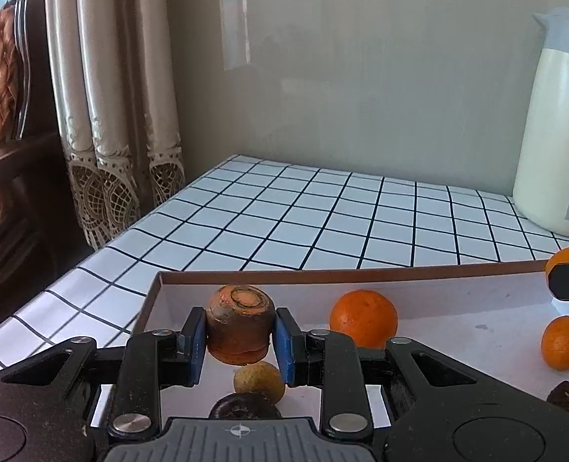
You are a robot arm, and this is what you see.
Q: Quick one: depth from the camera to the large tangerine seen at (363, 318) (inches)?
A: 8.5 in, roughly.
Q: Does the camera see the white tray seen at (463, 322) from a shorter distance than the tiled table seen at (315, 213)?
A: yes
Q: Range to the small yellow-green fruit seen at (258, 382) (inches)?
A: About 7.2 in.
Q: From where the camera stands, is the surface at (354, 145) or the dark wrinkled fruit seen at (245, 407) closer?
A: The dark wrinkled fruit seen at (245, 407), it seems.
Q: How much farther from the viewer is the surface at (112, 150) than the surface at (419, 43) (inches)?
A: By about 2.7 in.
